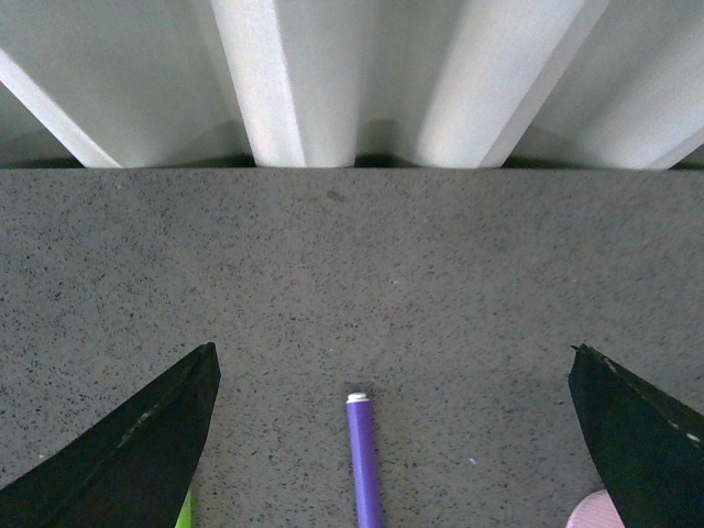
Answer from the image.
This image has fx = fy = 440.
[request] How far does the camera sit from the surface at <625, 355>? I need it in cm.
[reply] 33.0 cm.
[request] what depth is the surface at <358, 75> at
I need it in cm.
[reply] 28.7 cm.
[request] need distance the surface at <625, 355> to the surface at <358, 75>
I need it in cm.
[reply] 28.4 cm.
